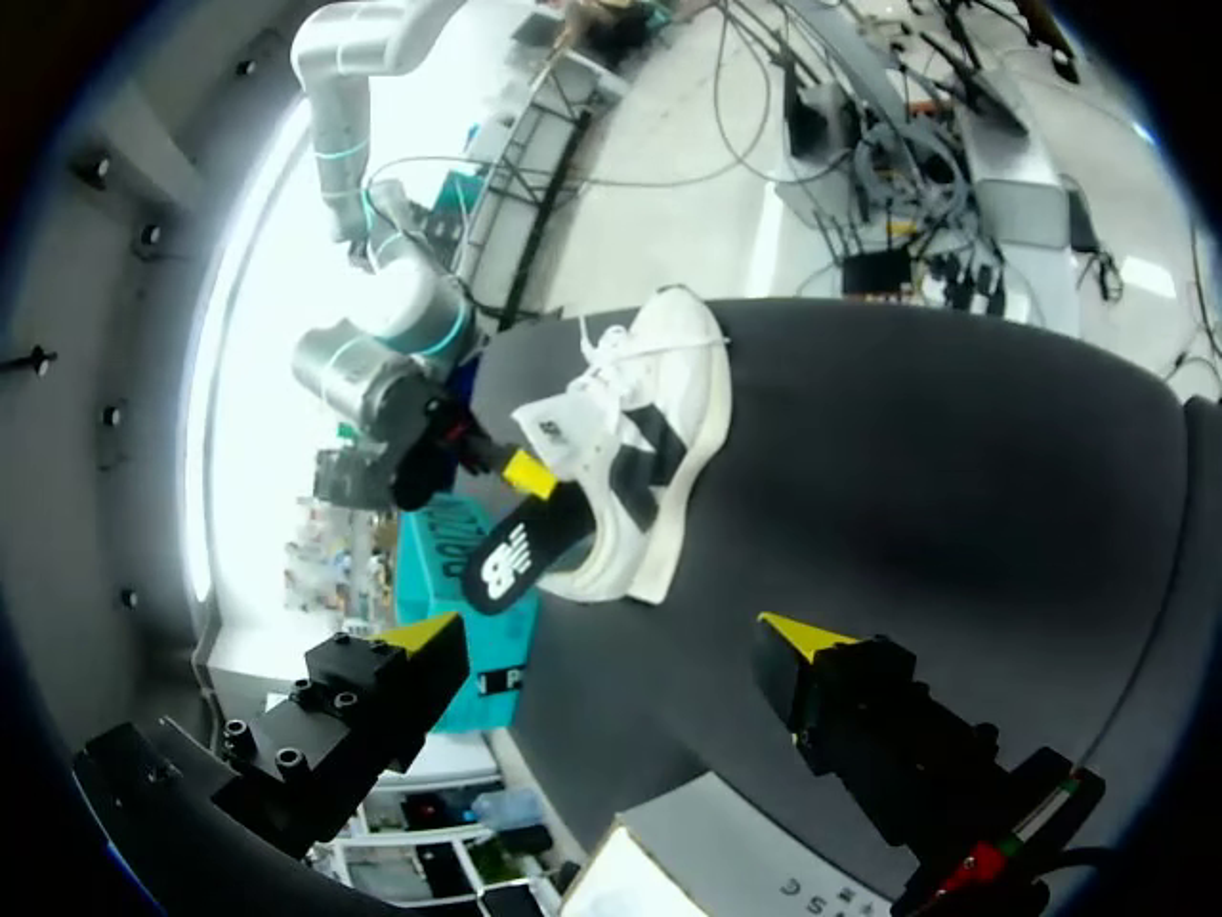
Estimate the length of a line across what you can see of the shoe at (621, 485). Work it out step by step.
Actual span ≈ 23.4 cm
Edges: (621, 327), (621, 597)
Span in the image = 597 - 327 = 270 px
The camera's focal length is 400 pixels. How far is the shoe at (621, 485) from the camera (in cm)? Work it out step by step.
Distance = focal length * actual span / span in the image = 400 * 23.4 / 270 = 34.7 cm
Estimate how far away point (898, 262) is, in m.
0.702
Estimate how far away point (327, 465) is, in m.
2.269
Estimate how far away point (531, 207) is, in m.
2.871
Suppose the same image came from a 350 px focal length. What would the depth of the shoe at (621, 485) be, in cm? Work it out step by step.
Distance = focal length * actual span / span in the image = 350 * 23.4 / 270 = 30.3 cm
